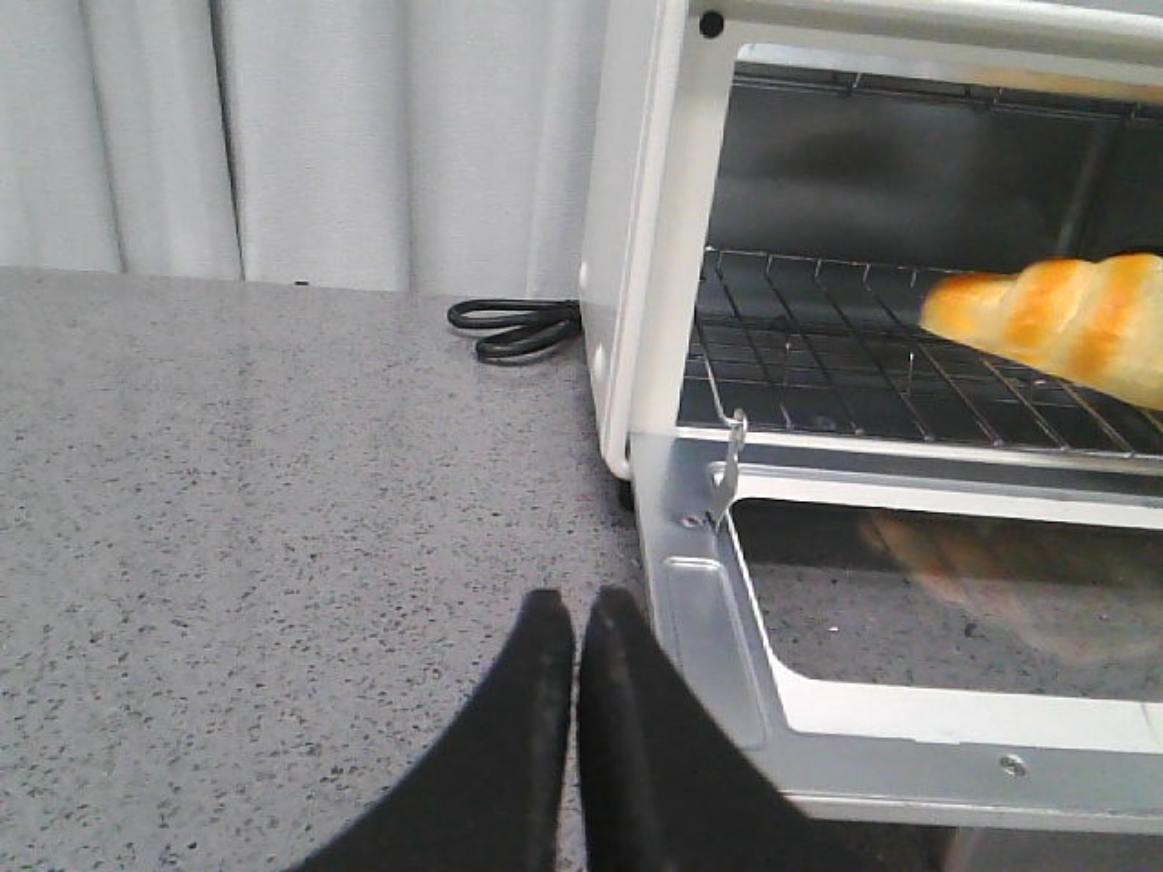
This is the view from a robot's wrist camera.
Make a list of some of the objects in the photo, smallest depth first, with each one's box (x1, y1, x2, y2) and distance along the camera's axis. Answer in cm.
yellow bread: [919, 254, 1163, 409], 32.1 cm
white toaster oven: [580, 0, 1163, 834], 34.5 cm
black power cord: [447, 300, 582, 363], 53.4 cm

